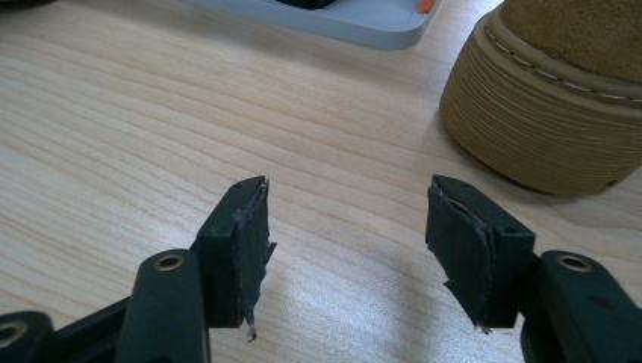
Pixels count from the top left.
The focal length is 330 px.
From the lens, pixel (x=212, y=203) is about 5.4 inches away.
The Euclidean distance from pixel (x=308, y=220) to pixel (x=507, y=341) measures 3.1 inches.
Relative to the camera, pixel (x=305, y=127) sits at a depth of 6.4 inches.
